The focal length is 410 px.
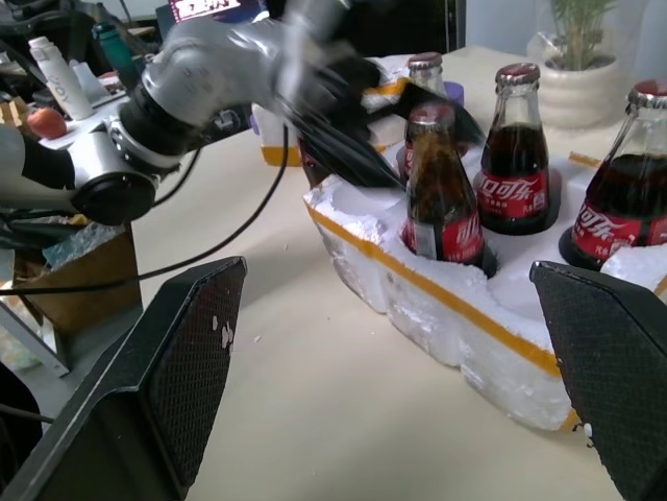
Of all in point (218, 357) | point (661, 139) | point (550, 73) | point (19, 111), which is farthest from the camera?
point (19, 111)

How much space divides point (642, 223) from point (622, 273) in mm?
39

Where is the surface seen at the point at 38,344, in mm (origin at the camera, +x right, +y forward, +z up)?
(-934, 1307, -306)

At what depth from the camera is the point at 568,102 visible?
0.547 m

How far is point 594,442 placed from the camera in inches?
3.03

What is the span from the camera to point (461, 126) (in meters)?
0.288

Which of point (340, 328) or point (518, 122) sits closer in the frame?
point (518, 122)

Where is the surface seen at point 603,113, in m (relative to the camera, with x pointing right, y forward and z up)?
(0.381, 0.560, 0.188)

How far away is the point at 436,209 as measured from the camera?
0.865 ft

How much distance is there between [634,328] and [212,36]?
30.7 centimetres

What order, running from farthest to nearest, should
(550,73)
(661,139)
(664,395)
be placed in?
1. (550,73)
2. (661,139)
3. (664,395)

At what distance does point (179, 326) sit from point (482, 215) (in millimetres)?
297

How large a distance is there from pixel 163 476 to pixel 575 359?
0.080 m

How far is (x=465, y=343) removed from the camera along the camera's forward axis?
0.891ft

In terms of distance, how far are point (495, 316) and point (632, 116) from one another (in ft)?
0.442

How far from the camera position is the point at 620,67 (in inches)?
21.02

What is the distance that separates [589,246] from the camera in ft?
0.864

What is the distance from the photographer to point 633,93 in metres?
0.220

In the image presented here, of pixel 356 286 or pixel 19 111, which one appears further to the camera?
pixel 19 111

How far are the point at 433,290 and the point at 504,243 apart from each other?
88 mm

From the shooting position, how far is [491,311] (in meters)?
0.229

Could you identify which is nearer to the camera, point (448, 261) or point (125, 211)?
point (448, 261)

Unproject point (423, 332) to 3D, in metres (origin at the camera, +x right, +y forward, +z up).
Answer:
(0.073, 0.315, -0.063)
